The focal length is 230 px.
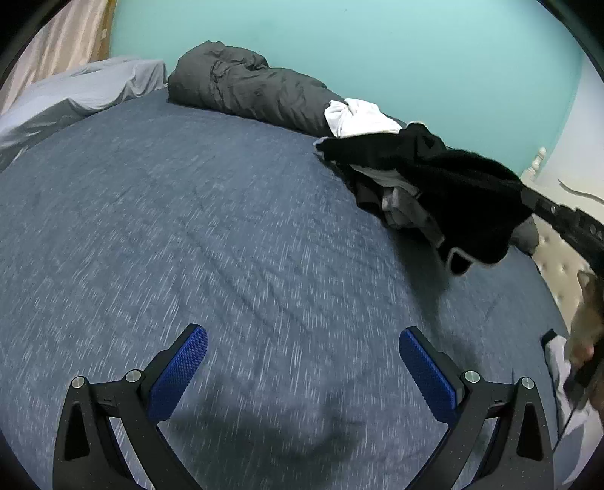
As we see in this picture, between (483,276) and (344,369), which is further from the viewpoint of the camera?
(483,276)

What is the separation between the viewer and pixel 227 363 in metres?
0.22

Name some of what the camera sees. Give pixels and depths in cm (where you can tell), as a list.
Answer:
- black garment [464, 196]
- white garment [359, 117]: 58.5 cm
- light grey sheet [76, 87]

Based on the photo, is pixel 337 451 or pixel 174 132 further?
pixel 174 132

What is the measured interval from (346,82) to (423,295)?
0.97m

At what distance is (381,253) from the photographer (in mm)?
420

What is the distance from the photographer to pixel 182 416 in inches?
6.57

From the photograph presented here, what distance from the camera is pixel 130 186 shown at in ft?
1.05

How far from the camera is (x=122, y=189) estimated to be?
308 mm

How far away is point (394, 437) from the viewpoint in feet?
0.69

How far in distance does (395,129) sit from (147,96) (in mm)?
941

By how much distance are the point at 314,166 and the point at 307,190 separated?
0.411 ft

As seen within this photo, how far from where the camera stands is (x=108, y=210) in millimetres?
273

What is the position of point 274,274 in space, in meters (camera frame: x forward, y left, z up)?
(0.310, 0.038, -0.023)

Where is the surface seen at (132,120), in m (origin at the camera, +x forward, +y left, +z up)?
(0.466, 0.508, 0.408)

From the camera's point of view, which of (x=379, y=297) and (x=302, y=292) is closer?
(x=302, y=292)

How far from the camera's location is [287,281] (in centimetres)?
31.0

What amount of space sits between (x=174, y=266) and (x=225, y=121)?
537mm
